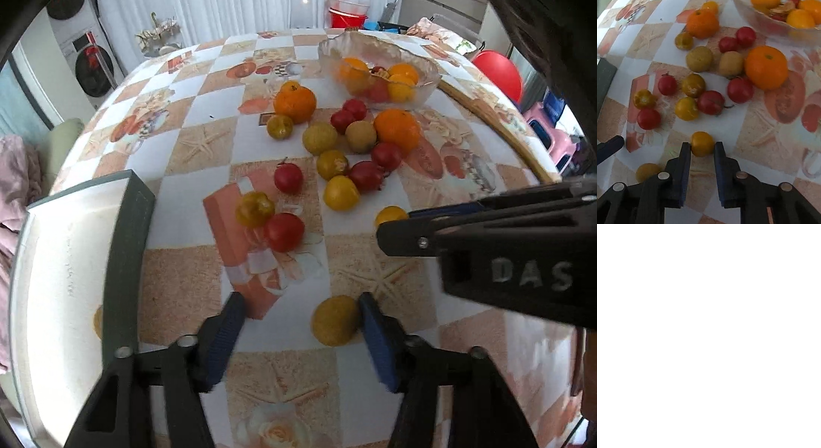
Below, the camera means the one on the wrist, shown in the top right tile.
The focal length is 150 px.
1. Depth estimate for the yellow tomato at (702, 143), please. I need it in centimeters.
11.8 centimeters
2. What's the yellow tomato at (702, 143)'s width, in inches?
0.8 inches
